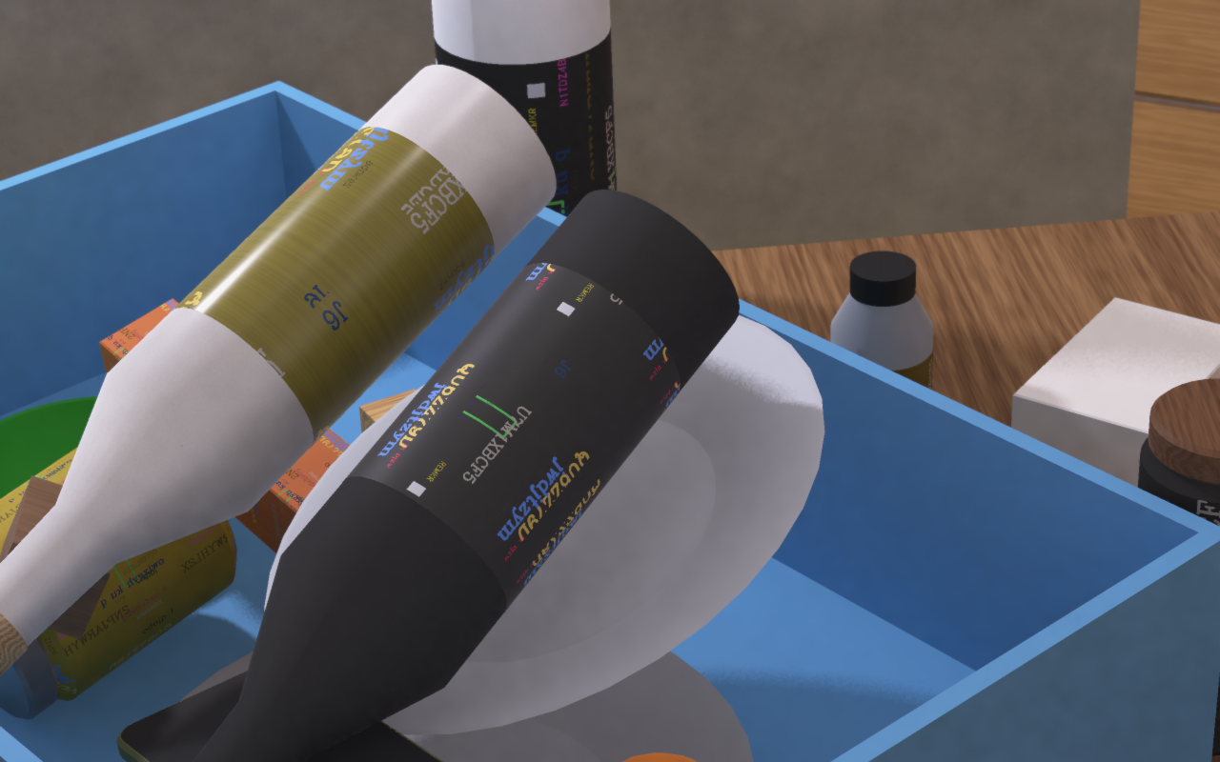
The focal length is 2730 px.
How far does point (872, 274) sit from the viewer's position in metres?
1.232

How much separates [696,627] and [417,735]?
0.178m

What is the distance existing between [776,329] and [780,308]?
10.57 inches

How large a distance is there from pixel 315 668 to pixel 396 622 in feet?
0.106

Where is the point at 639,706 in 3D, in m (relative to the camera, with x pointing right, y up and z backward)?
(0.012, -0.131, -1.101)

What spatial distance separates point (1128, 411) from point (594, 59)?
1.041ft

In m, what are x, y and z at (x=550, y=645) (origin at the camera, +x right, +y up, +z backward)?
(-0.022, -0.099, -1.026)

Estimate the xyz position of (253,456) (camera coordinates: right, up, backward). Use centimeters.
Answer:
(-13.5, -2.9, -103.4)

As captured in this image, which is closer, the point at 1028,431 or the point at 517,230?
the point at 517,230

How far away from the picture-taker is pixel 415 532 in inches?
37.81

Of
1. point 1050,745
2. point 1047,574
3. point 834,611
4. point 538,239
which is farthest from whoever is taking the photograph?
point 538,239

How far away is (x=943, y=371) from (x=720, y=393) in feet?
0.962

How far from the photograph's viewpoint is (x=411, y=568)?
0.956m

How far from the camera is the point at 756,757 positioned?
1.091m

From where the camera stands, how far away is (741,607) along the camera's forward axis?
1.182 metres

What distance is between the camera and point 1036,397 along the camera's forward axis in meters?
1.237

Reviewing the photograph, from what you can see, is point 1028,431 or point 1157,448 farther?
point 1028,431

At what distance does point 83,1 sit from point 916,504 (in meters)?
0.742

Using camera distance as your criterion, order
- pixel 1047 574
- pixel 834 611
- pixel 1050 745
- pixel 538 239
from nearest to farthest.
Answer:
pixel 1050 745 → pixel 1047 574 → pixel 834 611 → pixel 538 239

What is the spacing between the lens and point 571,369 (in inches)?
39.10

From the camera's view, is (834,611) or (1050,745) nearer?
(1050,745)

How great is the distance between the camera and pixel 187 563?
112.1 centimetres

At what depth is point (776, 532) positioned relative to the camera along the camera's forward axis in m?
0.998
